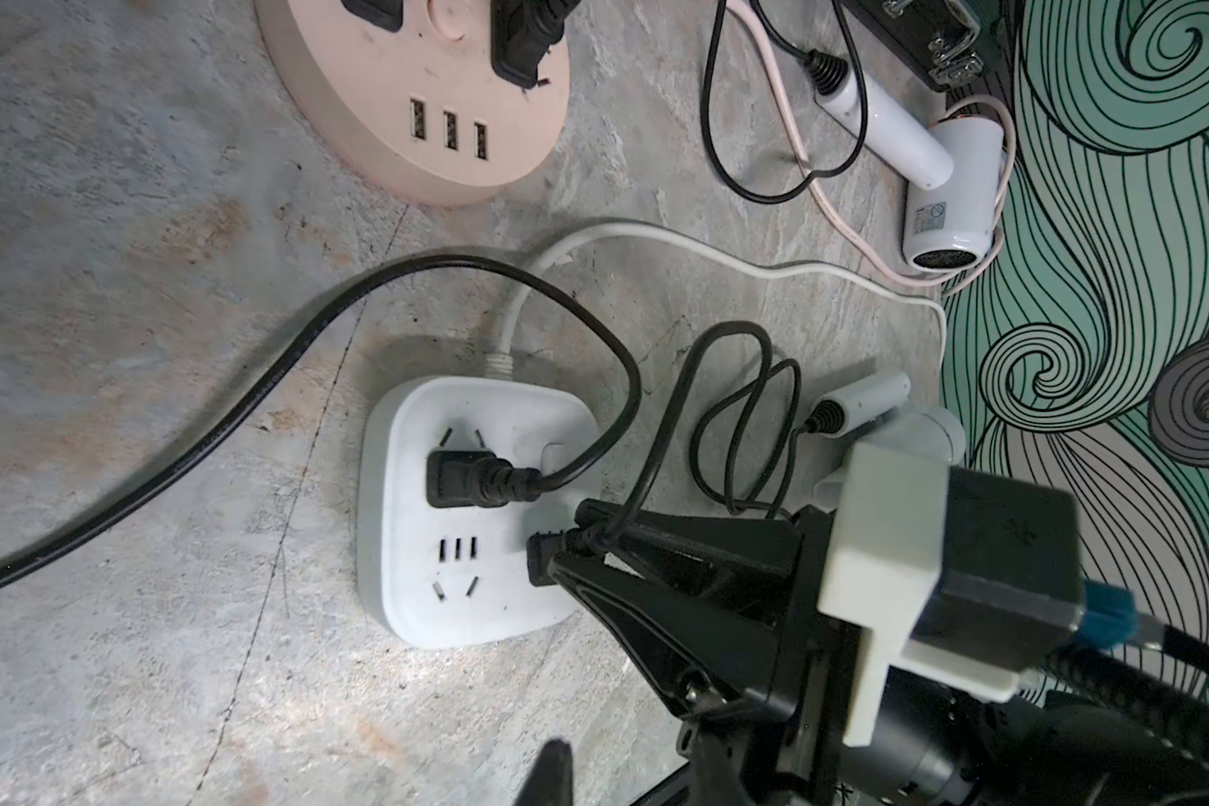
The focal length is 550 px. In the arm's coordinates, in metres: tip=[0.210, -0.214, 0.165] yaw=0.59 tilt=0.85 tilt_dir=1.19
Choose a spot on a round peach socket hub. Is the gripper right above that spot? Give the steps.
Round peach socket hub: at (403, 98)
Going straight down, the gripper lands at: (363, 588)
Gap right in the picture ≈ 0.012 m
Gap up in the picture ≈ 0.159 m
Picture right, in the arm's axes = (cos(yaw), sin(yaw)) = (cos(0.59), sin(0.59)) = (0.831, 0.556)
Picture up, in the arm's axes = (-sin(yaw), cos(yaw)) = (-0.556, 0.831)
Move = gap right × picture right + gap up × picture up = 0.012 × (0.831, 0.556) + 0.159 × (-0.556, 0.831) = (-0.078, 0.139) m
New position = tip + move = (0.210, -0.214) + (-0.078, 0.139) = (0.132, -0.075) m
Length of the move = √((-0.078)² + 0.139²) = 0.159 m
Lined up (within 0.02 m)? 0.159 ≥ 0.02, so no
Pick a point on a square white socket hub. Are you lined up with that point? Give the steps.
Square white socket hub: at (441, 560)
Going straight down, the gripper lands at: (363, 588)
Gap right in the picture ≈ 0.024 m
Gap up in the picture ≈ 0.008 m
Picture right, in the arm's axes = (cos(yaw), sin(yaw)) = (cos(0.59), sin(0.59)) = (0.831, 0.556)
Picture up, in the arm's axes = (-sin(yaw), cos(yaw)) = (-0.556, 0.831)
Move = gap right × picture right + gap up × picture up = 0.024 × (0.831, 0.556) + 0.008 × (-0.556, 0.831) = (0.015, 0.020) m
New position = tip + move = (0.210, -0.214) + (0.015, 0.020) = (0.225, -0.194) m
Length of the move = √(0.015² + 0.020²) = 0.025 m
Lined up (within 0.02 m)? 0.025 ≥ 0.02, so no
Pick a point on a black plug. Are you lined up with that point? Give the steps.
Black plug: at (529, 16)
Going straight down, the gripper lands at: (363, 588)
Gap right in the picture ≈ 0.046 m
Gap up in the picture ≈ 0.189 m
Picture right, in the arm's axes = (cos(yaw), sin(yaw)) = (cos(0.59), sin(0.59)) = (0.831, 0.556)
Picture up, in the arm's axes = (-sin(yaw), cos(yaw)) = (-0.556, 0.831)
Move = gap right × picture right + gap up × picture up = 0.046 × (0.831, 0.556) + 0.189 × (-0.556, 0.831) = (-0.067, 0.183) m
New position = tip + move = (0.210, -0.214) + (-0.067, 0.183) = (0.143, -0.031) m
Length of the move = √((-0.067)² + 0.183²) = 0.195 m
Lined up (within 0.02 m)? 0.195 ≥ 0.02, so no
